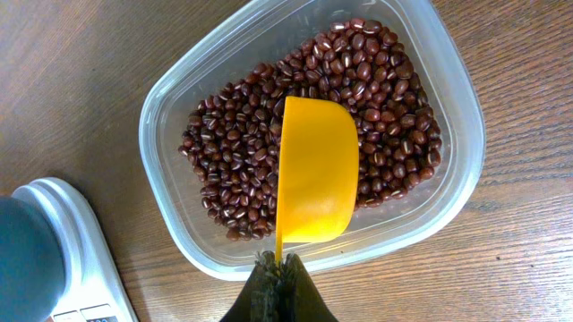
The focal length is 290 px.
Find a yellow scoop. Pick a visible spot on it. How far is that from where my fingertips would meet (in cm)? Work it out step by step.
Where the fingertips would meet: at (283, 267), depth: about 9.5 cm
Yellow scoop: at (319, 139), depth: about 10.7 cm
Ahead = object depth - fingertip depth = 10.7 - 9.5 = 1.2 cm
Right of the fingertips: about 1.3 cm
Down from the fingertips: about -4.2 cm
Total distance = sqrt(ahead^2 + right^2 + down^2) = sqrt(1.2^2 + 1.3^2 + (-4.2)^2) = 4.6 cm
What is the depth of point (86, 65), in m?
0.303
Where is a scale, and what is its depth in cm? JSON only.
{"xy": [94, 300], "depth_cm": 32.0}
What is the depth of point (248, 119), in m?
0.167
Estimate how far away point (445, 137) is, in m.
0.126
